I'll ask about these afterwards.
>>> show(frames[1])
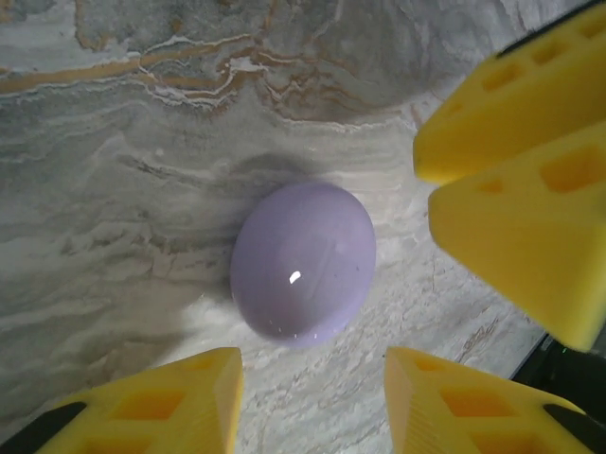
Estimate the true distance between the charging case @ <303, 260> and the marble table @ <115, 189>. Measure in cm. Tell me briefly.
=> Close to 4.8 cm.
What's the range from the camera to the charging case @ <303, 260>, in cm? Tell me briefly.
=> 9.8 cm.
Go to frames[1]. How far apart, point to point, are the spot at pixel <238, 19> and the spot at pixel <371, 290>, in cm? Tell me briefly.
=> roughly 11.0 cm
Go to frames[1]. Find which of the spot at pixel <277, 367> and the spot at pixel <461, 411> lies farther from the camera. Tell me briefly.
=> Probably the spot at pixel <277, 367>.
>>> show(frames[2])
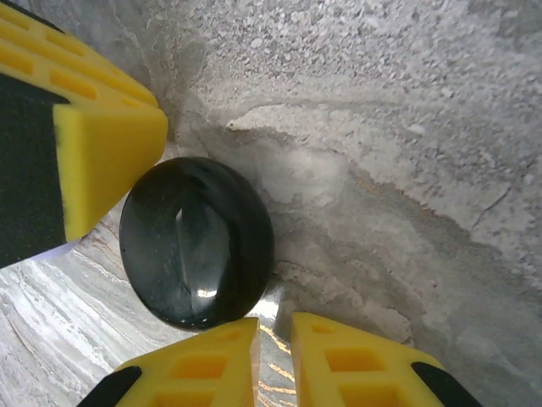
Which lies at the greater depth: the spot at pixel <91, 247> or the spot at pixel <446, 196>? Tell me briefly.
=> Looks like the spot at pixel <91, 247>.
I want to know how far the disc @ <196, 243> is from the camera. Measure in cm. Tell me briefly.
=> The disc @ <196, 243> sits about 8.2 cm away.
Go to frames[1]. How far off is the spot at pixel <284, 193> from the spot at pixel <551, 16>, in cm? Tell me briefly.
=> My estimate is 23.1 cm.
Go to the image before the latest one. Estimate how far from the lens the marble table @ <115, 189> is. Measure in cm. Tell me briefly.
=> About 8.2 cm.
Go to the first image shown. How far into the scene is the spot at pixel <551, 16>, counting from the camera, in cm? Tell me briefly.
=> It's 22.4 cm away.
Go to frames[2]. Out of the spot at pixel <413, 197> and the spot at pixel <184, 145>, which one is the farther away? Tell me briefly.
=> Probably the spot at pixel <184, 145>.
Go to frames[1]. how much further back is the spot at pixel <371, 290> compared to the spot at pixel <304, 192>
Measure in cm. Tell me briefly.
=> 5.3 cm more distance.
